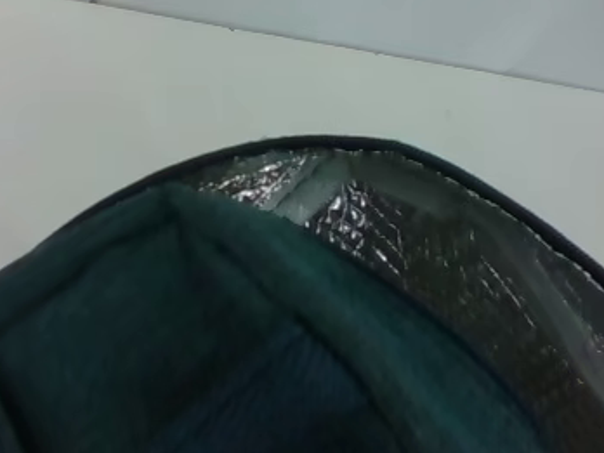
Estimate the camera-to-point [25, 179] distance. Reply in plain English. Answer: Looks like 16.6 inches.
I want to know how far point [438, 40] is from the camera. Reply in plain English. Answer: I'd estimate 27.8 inches.
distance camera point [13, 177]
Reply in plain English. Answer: About 16.4 inches from the camera.
